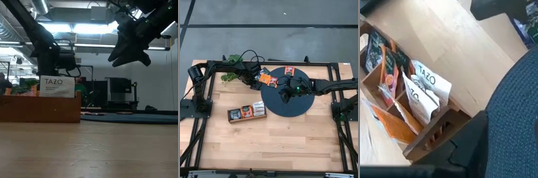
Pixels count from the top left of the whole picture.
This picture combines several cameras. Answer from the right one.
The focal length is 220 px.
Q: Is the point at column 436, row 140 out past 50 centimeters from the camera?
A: No.
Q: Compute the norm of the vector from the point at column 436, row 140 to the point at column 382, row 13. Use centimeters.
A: Approximately 34.5 centimeters.
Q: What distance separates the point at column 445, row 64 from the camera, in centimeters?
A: Approximately 35.0 centimeters.
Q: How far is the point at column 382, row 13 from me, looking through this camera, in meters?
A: Approximately 0.496 meters.
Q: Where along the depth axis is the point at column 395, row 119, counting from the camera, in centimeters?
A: Approximately 26.4 centimeters.
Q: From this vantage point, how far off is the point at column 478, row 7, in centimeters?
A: Approximately 22.6 centimeters.
